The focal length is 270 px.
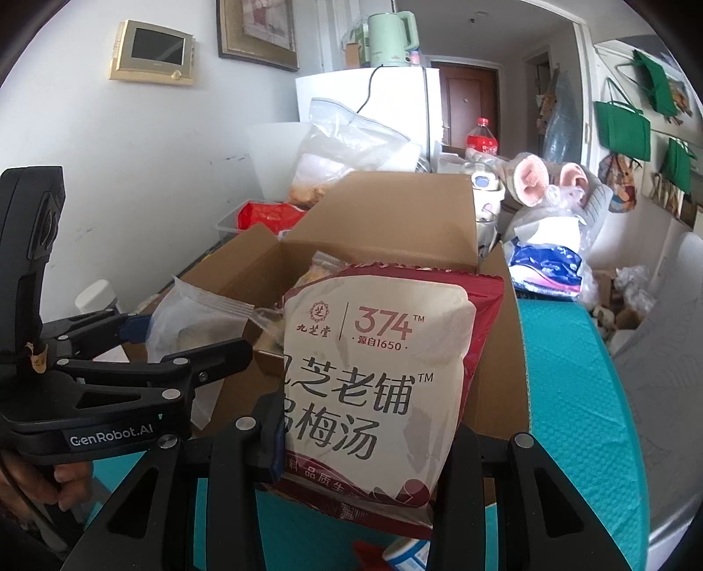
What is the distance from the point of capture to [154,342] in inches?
5.34

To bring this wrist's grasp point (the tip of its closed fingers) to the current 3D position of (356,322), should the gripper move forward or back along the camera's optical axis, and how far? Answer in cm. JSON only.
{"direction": "back", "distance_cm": 4.0}

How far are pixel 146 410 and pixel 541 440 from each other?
0.281 m

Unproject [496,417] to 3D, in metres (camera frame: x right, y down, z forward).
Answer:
(0.075, 0.058, 0.110)

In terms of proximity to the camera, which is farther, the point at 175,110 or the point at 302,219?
the point at 175,110

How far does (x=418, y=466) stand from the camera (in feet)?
0.208

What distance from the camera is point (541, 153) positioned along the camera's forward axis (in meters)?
1.477

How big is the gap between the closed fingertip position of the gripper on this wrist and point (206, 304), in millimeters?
89

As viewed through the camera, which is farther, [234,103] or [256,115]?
[256,115]

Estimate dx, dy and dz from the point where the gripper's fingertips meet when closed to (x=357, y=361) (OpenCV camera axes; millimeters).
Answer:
(3, -17, -46)

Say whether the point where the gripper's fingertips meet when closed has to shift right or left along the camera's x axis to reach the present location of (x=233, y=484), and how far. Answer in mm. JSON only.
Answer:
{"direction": "left", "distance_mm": 29}

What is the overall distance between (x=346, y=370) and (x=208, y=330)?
0.097 m

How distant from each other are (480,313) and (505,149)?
3.725 metres

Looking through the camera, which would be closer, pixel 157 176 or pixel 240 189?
pixel 157 176

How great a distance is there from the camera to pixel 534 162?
1.098ft

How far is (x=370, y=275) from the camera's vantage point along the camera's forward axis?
0.097 m

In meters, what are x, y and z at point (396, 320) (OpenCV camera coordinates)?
(0.016, 0.007, 0.086)

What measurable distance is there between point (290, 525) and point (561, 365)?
0.315 meters

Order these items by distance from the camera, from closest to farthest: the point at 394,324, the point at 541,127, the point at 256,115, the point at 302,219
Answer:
the point at 394,324, the point at 302,219, the point at 256,115, the point at 541,127

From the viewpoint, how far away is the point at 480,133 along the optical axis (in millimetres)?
577

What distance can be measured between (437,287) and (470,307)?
13 millimetres

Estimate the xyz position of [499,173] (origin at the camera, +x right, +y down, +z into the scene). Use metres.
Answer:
(0.285, -0.235, 0.403)

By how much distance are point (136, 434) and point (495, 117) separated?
4040mm

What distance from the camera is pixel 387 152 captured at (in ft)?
1.401

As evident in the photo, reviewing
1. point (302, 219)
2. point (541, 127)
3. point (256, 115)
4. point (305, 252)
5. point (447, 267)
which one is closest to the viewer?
point (447, 267)

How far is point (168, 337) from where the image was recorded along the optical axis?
0.446ft

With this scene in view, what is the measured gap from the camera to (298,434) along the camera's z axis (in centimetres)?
7.7
